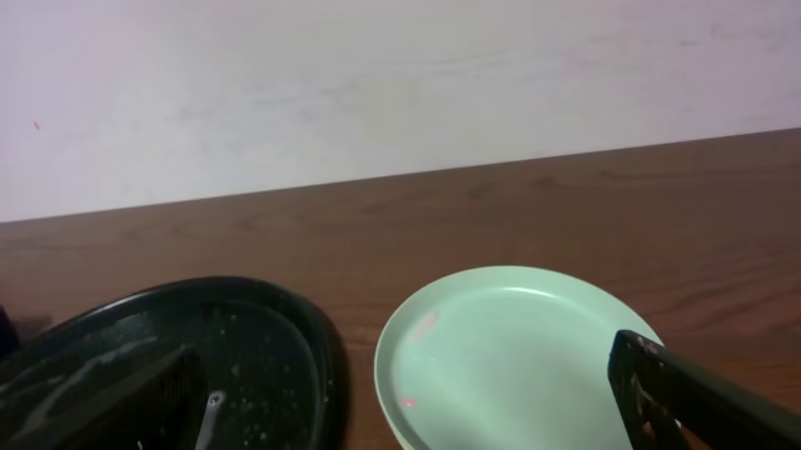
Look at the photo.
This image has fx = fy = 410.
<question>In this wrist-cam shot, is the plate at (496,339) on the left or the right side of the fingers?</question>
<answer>right</answer>
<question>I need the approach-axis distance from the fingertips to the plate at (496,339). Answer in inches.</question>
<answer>roughly 6.6 inches</answer>
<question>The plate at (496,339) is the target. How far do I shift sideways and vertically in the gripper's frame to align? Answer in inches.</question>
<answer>2.9 inches right and 5.3 inches down</answer>
